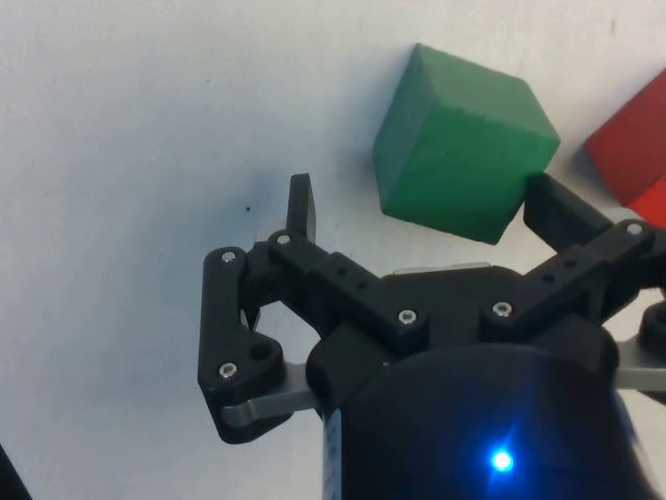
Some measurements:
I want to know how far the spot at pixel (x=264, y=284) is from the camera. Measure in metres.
Approximately 0.183 m.
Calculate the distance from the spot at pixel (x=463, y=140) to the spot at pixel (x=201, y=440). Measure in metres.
Approximately 0.286 m.
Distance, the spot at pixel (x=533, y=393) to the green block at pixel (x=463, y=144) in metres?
Approximately 0.129 m.
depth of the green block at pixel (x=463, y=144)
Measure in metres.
Approximately 0.222 m.
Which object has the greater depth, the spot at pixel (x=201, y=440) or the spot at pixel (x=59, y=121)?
The spot at pixel (x=201, y=440).
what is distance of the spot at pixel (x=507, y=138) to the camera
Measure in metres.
Approximately 0.221 m.
